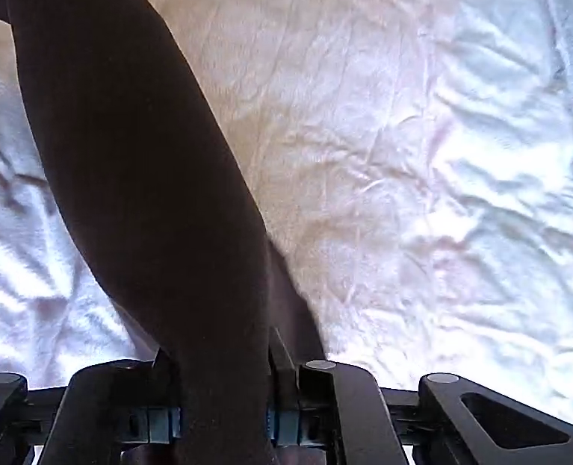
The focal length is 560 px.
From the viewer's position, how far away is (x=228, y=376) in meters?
0.103

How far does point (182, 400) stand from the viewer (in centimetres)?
10.1

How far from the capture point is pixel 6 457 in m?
0.070

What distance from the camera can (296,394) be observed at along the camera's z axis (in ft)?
0.332

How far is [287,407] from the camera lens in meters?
0.098
